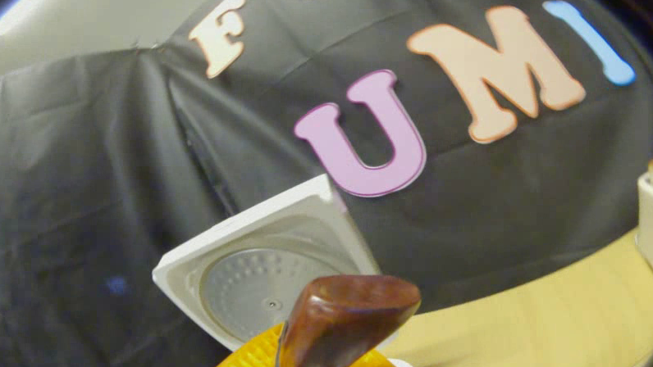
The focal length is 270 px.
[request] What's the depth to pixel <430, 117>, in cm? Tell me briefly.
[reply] From where the picture was taken, pixel <430, 117> is about 48.8 cm away.
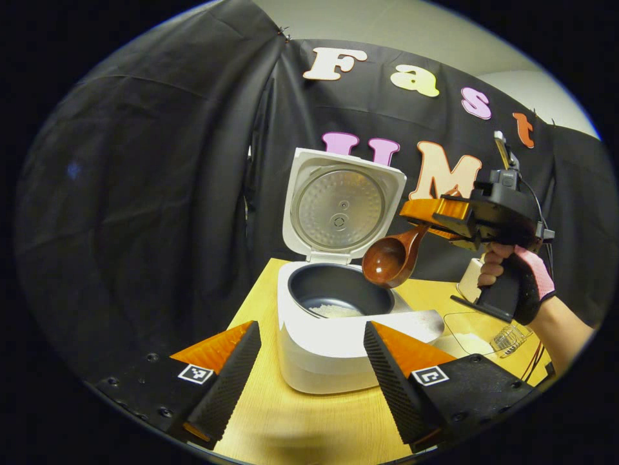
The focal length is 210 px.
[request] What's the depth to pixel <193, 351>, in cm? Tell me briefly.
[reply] From where the picture was taken, pixel <193, 351> is about 8.4 cm away.
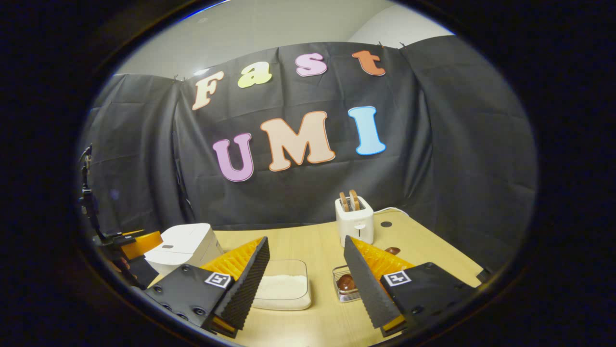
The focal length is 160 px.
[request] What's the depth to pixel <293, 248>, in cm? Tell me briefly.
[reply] From where the picture was taken, pixel <293, 248> is about 55.2 cm away.
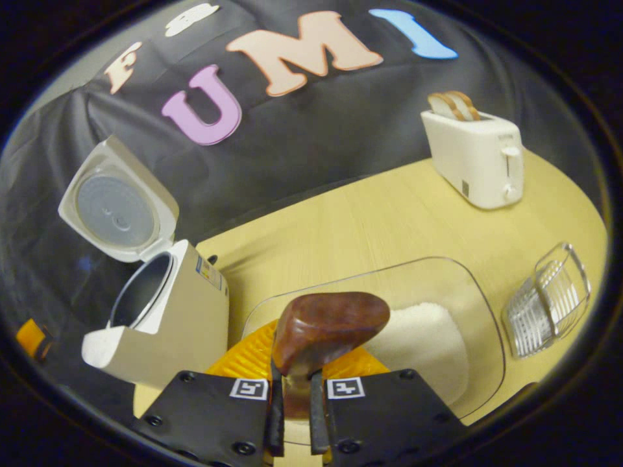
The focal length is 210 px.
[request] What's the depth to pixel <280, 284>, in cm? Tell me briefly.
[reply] From where the picture was taken, pixel <280, 284> is about 35.5 cm away.
